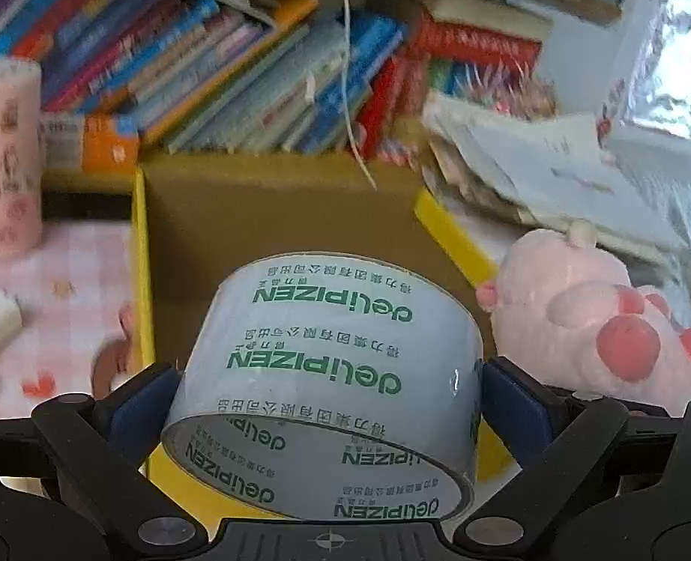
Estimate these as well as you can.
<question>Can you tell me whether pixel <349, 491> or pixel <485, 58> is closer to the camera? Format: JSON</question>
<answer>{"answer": "pixel <349, 491>"}</answer>
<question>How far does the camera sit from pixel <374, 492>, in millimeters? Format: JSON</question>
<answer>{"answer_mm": 148}</answer>
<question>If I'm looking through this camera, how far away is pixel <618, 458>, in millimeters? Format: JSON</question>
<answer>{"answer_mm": 86}</answer>
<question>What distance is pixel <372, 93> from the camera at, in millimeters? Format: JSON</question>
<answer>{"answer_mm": 657}</answer>
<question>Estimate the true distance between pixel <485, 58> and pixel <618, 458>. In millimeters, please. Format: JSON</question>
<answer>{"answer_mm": 696}</answer>
